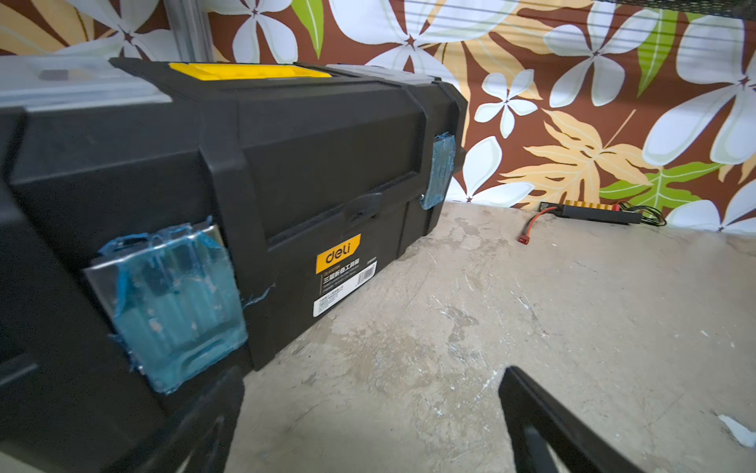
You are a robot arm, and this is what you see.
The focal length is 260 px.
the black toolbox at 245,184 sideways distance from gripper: 61 mm to the left
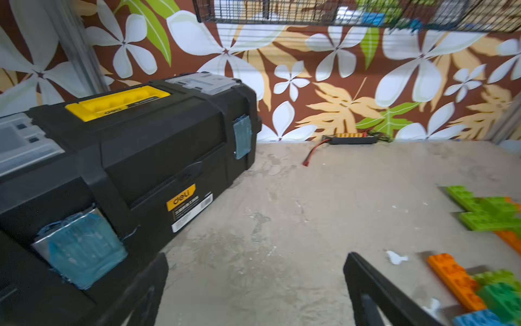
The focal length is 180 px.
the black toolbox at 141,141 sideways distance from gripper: 130 mm to the left
